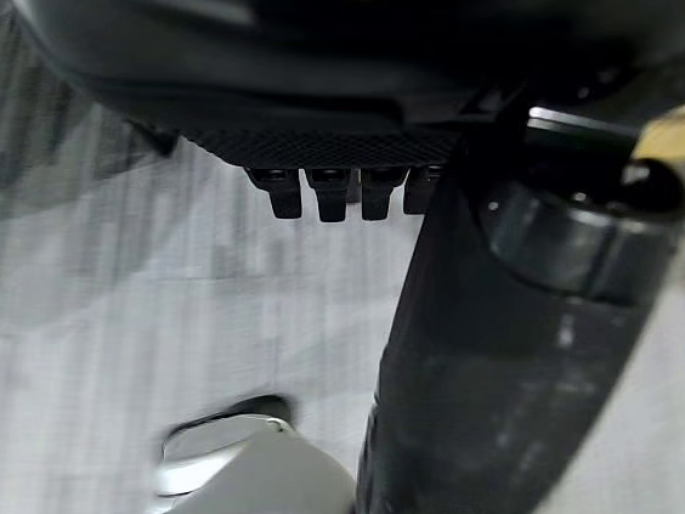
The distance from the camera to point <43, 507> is 586 mm.
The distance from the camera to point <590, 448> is 547 mm.
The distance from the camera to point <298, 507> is 145 mm.
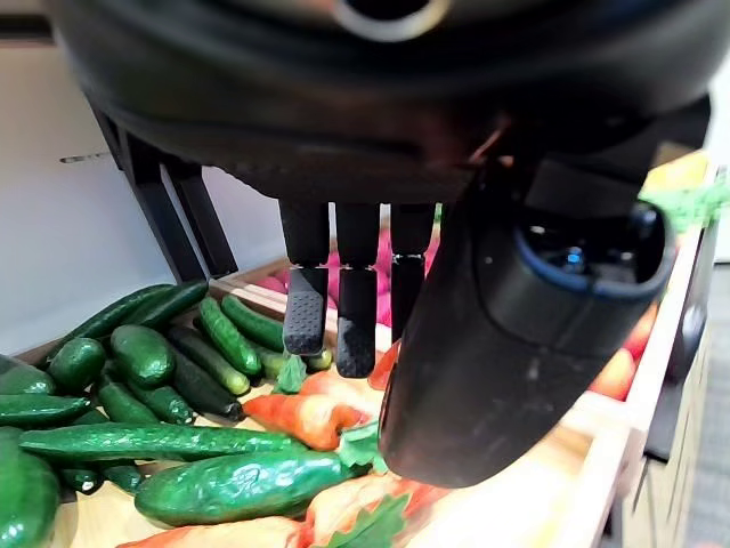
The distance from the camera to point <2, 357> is 391 mm.
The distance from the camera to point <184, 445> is 283 mm.
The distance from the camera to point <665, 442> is 283 mm.
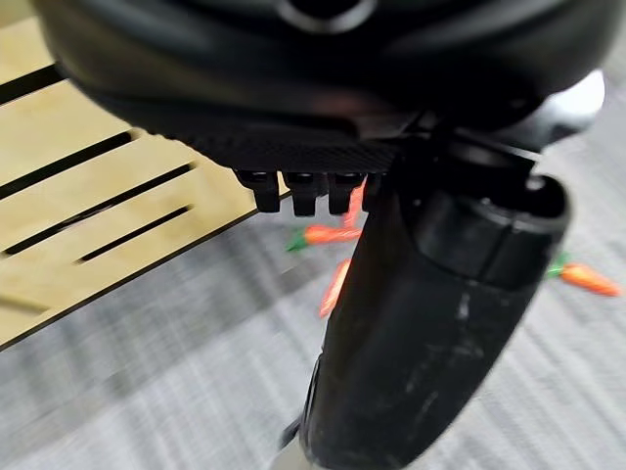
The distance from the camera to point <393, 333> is 64 mm.
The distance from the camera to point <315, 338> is 654 mm.
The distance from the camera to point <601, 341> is 683 mm.
